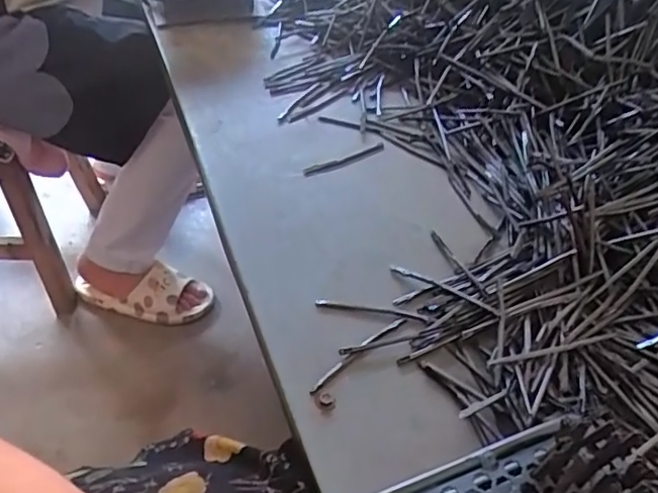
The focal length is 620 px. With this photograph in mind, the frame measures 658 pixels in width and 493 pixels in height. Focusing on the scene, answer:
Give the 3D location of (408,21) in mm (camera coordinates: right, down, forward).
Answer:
(101, -284, 778)

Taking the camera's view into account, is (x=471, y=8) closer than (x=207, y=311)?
Yes

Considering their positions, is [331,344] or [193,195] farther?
[193,195]

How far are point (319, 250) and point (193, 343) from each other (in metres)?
0.613

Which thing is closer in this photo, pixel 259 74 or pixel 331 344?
pixel 331 344

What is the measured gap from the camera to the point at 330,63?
0.751 m

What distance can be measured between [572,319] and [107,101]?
27.93 inches

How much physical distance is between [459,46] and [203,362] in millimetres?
636

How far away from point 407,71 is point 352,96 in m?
0.089

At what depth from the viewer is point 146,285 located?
1047mm

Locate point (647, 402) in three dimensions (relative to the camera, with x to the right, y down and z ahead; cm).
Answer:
(20.7, 10.2, 40.2)

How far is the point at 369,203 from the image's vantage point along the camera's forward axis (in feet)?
1.849

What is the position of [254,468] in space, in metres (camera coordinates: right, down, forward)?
(-0.050, 0.147, 0.409)

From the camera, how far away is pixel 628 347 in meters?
0.446

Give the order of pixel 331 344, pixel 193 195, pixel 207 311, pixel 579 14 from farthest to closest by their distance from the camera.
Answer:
1. pixel 193 195
2. pixel 207 311
3. pixel 579 14
4. pixel 331 344

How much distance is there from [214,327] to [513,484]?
0.881 meters

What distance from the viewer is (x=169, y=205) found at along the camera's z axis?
104.7 centimetres

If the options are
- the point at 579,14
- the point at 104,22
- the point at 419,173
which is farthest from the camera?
the point at 104,22

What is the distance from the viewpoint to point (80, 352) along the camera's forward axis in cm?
101.5

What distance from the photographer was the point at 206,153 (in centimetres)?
58.5

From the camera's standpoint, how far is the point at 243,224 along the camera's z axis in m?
0.522

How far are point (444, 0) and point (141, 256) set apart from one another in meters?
0.629

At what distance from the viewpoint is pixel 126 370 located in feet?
3.293
